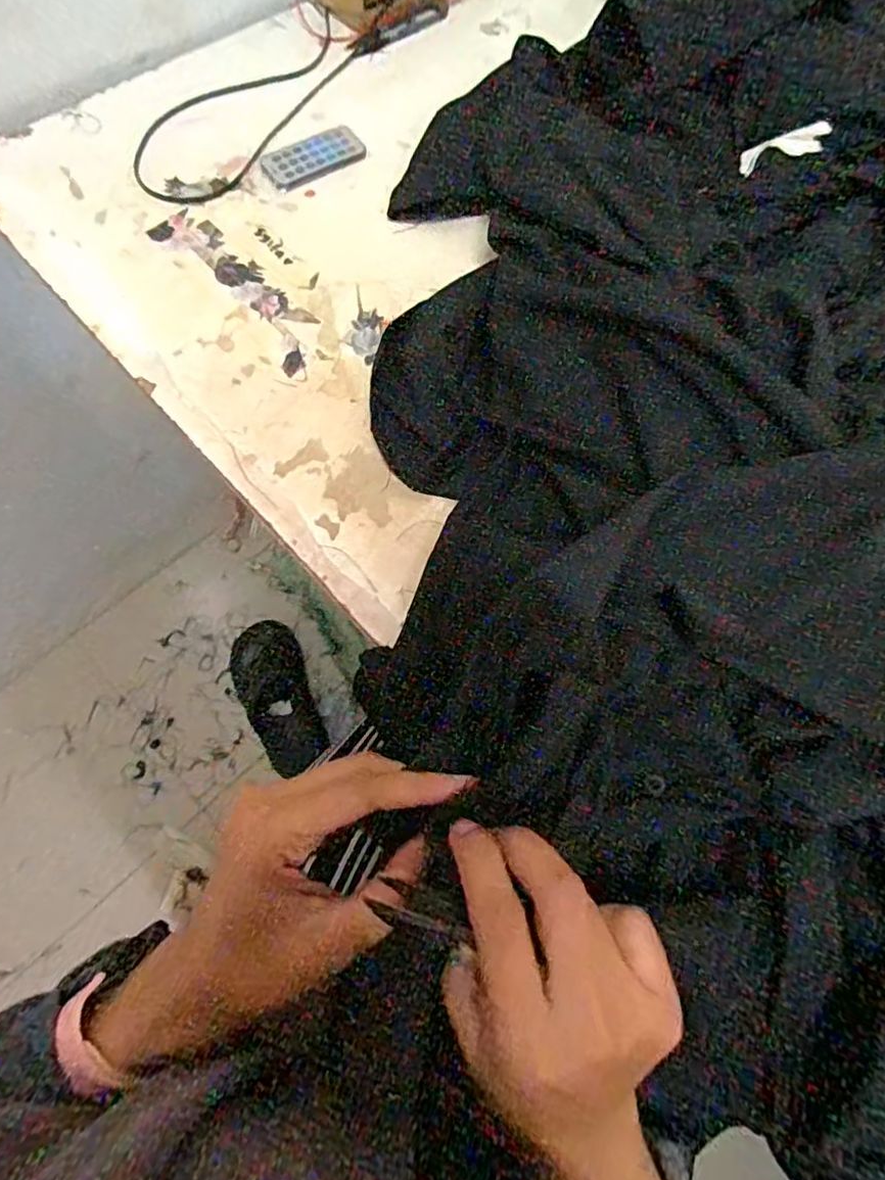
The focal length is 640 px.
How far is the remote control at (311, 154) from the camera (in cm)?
54.0
